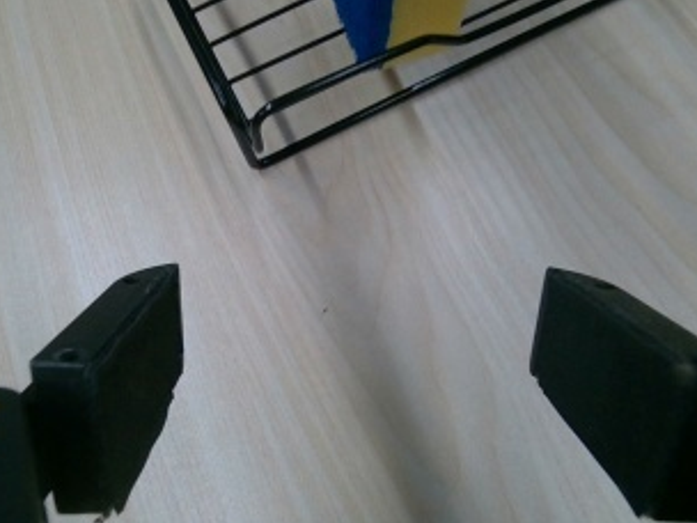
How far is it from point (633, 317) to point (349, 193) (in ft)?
0.423

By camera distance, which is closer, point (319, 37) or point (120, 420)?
point (120, 420)

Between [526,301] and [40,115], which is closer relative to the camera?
[526,301]

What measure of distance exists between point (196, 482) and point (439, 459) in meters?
0.083

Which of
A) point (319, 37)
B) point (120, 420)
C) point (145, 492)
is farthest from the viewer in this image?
point (319, 37)

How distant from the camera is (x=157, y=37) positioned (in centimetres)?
21.8

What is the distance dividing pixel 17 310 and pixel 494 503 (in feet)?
0.619

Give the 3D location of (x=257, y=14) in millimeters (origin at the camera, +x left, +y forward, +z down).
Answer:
(41, 220, -111)

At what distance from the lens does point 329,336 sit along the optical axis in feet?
0.595

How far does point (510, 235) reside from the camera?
0.191 meters

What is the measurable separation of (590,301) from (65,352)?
0.081 meters

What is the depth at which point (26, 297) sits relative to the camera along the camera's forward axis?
0.188 metres

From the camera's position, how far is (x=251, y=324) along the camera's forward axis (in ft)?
0.600

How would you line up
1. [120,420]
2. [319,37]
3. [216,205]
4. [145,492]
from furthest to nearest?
[319,37]
[216,205]
[145,492]
[120,420]

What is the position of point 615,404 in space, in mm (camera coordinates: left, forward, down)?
(-41, 80, 22)

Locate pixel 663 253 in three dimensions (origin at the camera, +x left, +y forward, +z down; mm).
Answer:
(-113, 188, -3)

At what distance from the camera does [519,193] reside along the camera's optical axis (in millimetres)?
195

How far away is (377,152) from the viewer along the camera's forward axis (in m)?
0.201

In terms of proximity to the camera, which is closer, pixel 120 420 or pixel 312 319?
pixel 120 420

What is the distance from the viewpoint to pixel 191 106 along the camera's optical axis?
0.208m

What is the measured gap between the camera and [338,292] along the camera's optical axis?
0.185 meters

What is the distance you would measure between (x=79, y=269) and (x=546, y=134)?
19.3 cm

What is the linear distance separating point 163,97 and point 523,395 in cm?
18.6
